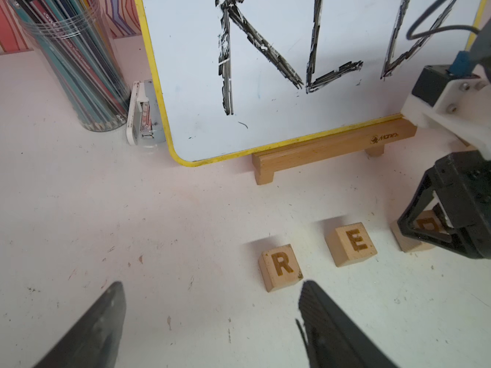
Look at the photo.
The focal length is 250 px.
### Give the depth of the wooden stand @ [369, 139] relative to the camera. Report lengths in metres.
0.274 m

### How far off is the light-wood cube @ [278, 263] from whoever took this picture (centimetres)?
22.5 cm

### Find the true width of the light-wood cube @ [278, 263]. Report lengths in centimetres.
3.4 cm

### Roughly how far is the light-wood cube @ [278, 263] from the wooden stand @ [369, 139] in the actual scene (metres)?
0.165 m

